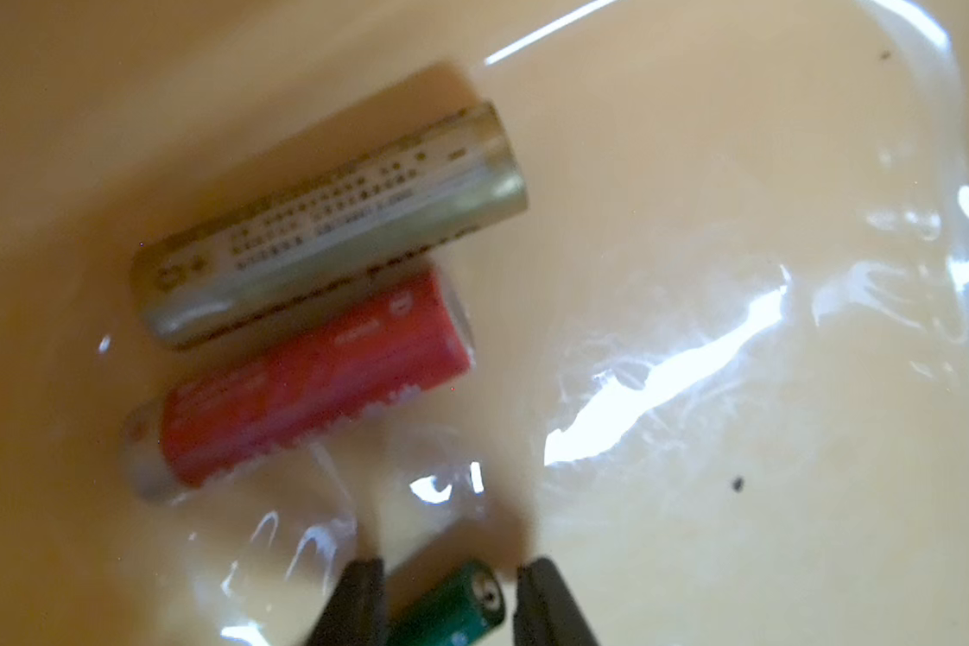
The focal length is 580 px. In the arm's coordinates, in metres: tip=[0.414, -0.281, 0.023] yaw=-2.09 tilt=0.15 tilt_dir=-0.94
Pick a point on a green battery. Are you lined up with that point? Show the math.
Green battery: pixel (459, 611)
Going straight down, the gripper lands at: (455, 583)
Gap right in the image: about 0.000 m
Gap up in the image: about -0.002 m
Image right, in the arm's axes = (cos(yaw), sin(yaw)) = (cos(-2.09), sin(-2.09)) = (-0.496, -0.868)
Image up, in the arm's axes = (-sin(yaw), cos(yaw)) = (0.868, -0.496)
Move = gap right * image right + gap up * image up = 0.000 * (-0.496, -0.868) + (-0.002) * (0.868, -0.496) = (-0.002, 0.001) m
Target = tip + move = (0.414, -0.281) + (-0.002, 0.001) = (0.412, -0.280) m
Length of the move = sqrt((-0.002)^2 + 0.001^2) = 0.002 m
Lined up (within 0.02 m)? 0.002 < 0.02, so yes
